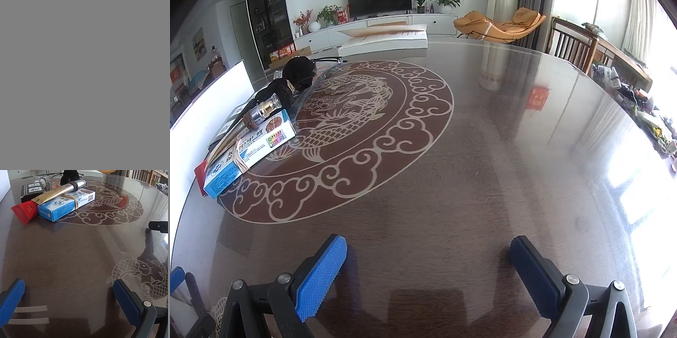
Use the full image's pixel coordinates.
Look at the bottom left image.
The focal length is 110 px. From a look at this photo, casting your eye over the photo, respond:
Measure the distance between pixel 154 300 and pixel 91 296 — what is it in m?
0.09

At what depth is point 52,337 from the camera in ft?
0.27

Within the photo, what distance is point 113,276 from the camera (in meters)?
0.13

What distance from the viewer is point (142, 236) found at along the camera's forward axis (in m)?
0.19

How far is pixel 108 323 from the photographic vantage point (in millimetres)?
98

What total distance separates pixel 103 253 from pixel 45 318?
0.365ft

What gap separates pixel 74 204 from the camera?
204 mm

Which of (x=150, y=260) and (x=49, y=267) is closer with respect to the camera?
(x=49, y=267)

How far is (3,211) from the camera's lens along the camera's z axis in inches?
7.94

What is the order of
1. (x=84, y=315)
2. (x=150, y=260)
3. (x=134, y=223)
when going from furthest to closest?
(x=134, y=223) > (x=150, y=260) > (x=84, y=315)

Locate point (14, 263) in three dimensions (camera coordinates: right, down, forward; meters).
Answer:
(-0.092, 0.013, 0.126)

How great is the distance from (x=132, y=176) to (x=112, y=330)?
2742 mm

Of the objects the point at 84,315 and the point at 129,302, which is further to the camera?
the point at 84,315

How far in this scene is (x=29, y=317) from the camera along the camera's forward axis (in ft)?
0.30

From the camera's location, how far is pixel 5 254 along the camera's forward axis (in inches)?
5.20

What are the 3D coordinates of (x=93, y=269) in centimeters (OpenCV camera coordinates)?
(1.3, 1.9, 13.6)

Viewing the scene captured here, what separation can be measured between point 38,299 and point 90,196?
0.768 feet
